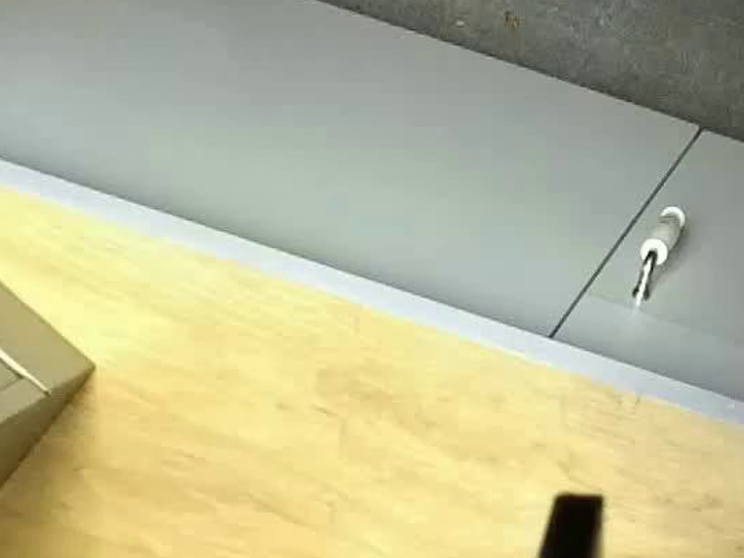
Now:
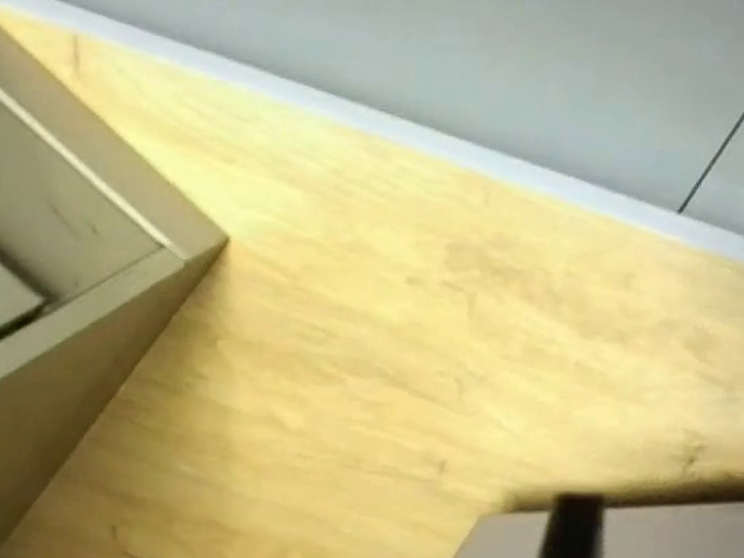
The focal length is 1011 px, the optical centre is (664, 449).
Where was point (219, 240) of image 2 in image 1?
[84, 369]
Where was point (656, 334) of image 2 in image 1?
[528, 455]
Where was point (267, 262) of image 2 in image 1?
[134, 390]
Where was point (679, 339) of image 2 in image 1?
[551, 460]
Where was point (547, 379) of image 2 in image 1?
[421, 501]
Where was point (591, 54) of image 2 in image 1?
[472, 179]
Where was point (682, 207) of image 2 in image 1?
[554, 331]
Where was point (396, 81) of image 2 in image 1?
[269, 211]
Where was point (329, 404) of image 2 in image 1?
[199, 530]
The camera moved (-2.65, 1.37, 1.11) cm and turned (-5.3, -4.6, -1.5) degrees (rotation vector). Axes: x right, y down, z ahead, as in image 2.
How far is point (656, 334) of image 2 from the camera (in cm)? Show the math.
In image 1: (528, 455)
Lens distortion: small
With the camera's turn undone = (528, 455) rotated by (5.3, 4.6, 1.5) degrees = (611, 359)
Shift in x = 611 - 656 = -45 px
Pixels from centre = 611 - 664 = -53 px
Depth = (focal length * move right - pixels from centre * move ahead) / shift = (1011 * (-2.65) - (-53) * 1.11) / (-45) = (-2679.15 - (-58.83)) / (-45) = -2620.32 / (-45) = 58.2 cm
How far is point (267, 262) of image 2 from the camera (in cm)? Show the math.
In image 1: (134, 390)
Lens distortion: small
With the camera's turn undone = (134, 390) rotated by (5.3, 4.6, 1.5) degrees = (232, 287)
Shift in x = 232 - 267 = -35 px
Pixels from centre = 232 - 664 = -432 px
Depth = (focal length * move right - pixels from centre * move ahead) / shift = (1011 * (-2.65) - (-432) * 1.11) / (-35) = (-2679.15 - (-479.52)) / (-35) = -2199.63 / (-35) = 62.8 cm
